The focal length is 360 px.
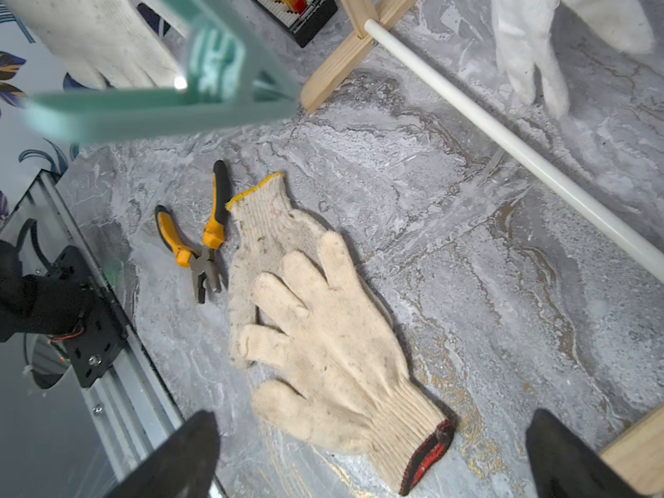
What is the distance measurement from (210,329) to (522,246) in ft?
1.062

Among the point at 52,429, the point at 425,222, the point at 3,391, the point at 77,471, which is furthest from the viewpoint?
the point at 3,391

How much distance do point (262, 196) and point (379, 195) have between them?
5.41 inches

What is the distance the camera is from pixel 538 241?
268mm

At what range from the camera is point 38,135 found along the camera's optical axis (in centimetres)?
65.0

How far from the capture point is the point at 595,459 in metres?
0.069

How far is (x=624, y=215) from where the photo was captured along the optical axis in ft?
0.795

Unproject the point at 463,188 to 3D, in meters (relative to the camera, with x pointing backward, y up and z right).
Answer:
(-0.309, 0.052, 0.121)

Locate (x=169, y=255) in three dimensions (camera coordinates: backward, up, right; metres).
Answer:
(-0.470, -0.006, -0.197)

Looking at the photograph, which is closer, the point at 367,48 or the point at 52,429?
the point at 367,48

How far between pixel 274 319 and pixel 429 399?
16.0 centimetres

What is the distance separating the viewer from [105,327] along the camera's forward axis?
0.473m

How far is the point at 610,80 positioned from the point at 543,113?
0.057 meters

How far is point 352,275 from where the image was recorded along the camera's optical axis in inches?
12.89

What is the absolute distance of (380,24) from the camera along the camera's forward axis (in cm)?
39.1

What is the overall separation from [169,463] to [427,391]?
23.9cm

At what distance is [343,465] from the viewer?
11.91 inches

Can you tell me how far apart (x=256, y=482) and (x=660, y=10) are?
520 millimetres

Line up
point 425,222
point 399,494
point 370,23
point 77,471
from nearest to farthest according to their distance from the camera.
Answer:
point 399,494, point 425,222, point 370,23, point 77,471

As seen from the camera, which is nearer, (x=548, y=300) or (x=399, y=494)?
(x=548, y=300)

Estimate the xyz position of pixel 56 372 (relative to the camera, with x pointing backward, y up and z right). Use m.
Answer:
(-0.501, -0.143, -0.341)

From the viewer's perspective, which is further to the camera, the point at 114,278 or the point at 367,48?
the point at 114,278

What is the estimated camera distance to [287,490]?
320mm
